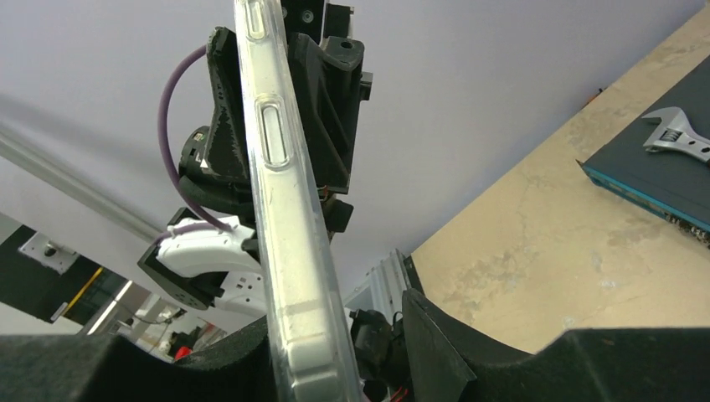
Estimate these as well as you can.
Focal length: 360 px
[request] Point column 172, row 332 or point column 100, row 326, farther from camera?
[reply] Point column 172, row 332.
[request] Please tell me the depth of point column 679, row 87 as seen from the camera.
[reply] 501 mm.
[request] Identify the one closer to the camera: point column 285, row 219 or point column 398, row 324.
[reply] Point column 285, row 219.
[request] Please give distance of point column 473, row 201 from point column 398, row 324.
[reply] 302 mm.
